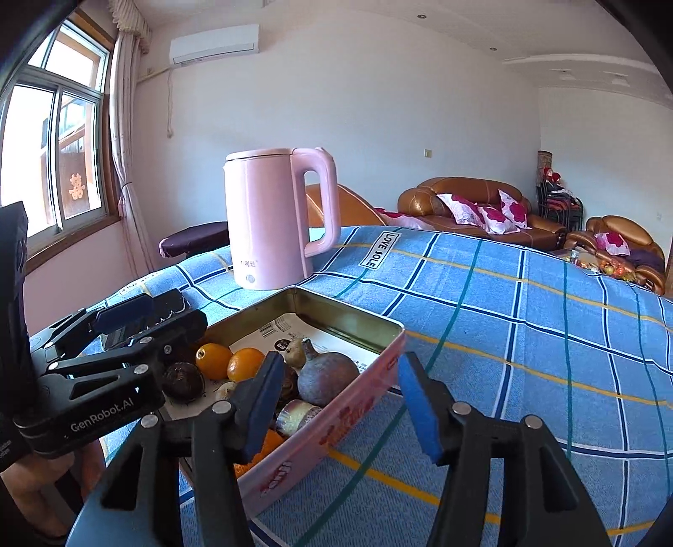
1. Can you tell me which is farther away, the spot at pixel (408,205) or the spot at pixel (388,286)?
the spot at pixel (408,205)
2. Checking: how far is the spot at pixel (490,402) from my camera right now?
about 0.18 m
3. Which is farther from the spot the photo was taken from, the spot at pixel (464,189) or the spot at pixel (310,196)?
the spot at pixel (464,189)
4. Which is farther from the spot the photo was taken from, the spot at pixel (360,125) or the spot at pixel (153,191)?
the spot at pixel (360,125)
